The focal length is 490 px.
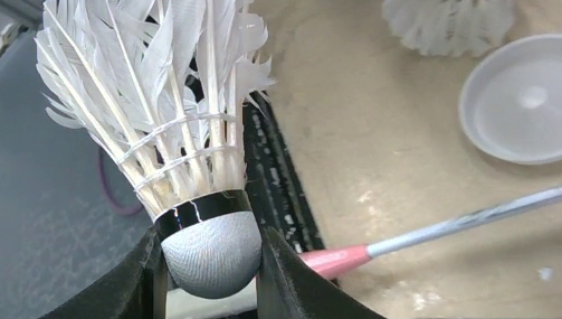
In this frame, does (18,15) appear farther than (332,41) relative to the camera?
Yes

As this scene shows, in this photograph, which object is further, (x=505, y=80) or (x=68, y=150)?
(x=68, y=150)

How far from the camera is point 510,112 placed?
0.264 meters

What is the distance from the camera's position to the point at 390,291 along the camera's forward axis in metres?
0.270

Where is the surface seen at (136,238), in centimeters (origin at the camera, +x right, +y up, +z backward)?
(-12.3, -6.7, -40.0)

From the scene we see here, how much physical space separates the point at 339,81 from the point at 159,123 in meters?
0.240

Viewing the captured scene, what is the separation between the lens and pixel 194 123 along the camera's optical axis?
116 millimetres

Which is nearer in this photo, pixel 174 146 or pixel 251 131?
pixel 174 146

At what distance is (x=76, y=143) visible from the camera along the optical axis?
518 millimetres

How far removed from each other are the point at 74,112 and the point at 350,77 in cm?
24.3

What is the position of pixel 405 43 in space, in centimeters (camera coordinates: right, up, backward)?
(7.1, 6.8, -30.1)

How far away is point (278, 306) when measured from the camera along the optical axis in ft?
0.279

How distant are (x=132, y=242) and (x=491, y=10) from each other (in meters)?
0.308

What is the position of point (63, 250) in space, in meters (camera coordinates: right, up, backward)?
(-0.221, -0.091, -0.464)

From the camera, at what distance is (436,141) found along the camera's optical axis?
28.4 centimetres

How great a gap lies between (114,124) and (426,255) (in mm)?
201

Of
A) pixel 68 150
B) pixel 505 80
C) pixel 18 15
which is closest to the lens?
pixel 505 80

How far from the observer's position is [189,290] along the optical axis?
0.119 metres

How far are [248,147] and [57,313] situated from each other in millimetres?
291

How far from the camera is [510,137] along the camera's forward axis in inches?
10.25

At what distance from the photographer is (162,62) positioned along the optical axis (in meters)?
0.112

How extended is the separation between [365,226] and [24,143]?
0.501 meters

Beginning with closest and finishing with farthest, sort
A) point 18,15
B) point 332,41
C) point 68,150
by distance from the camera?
1. point 332,41
2. point 68,150
3. point 18,15
